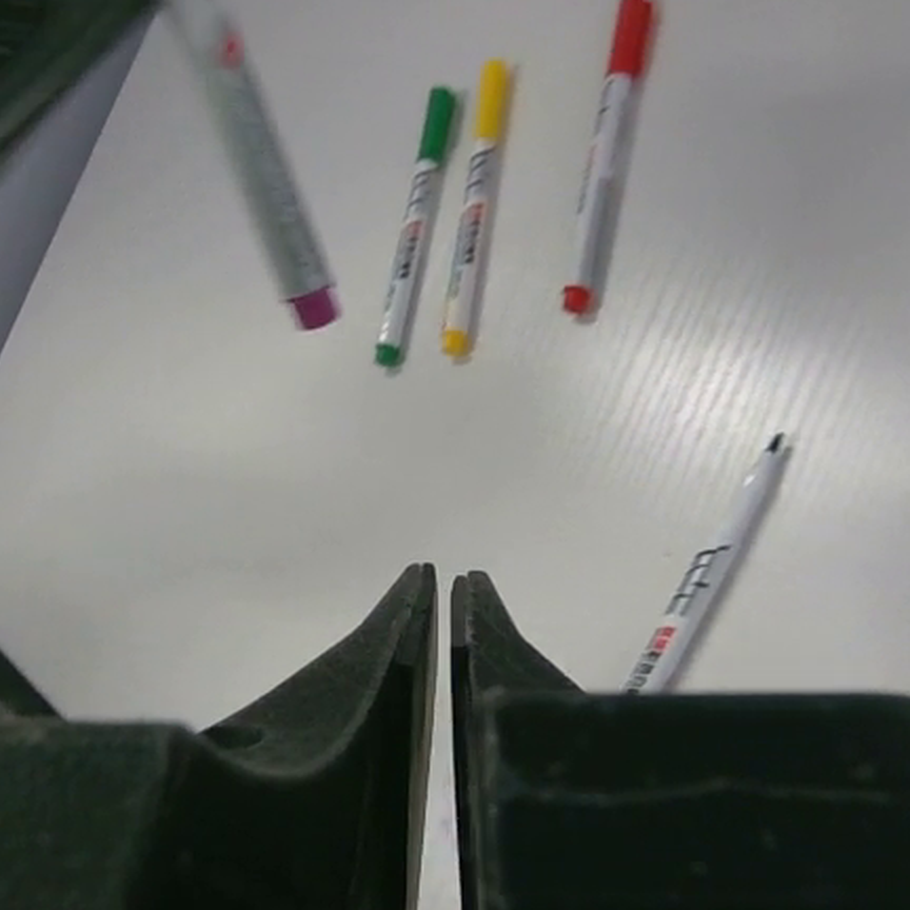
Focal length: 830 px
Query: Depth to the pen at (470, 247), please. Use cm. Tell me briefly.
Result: Approximately 34.9 centimeters.
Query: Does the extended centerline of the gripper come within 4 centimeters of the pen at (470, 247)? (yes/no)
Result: No
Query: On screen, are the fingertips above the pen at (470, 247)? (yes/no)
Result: No.
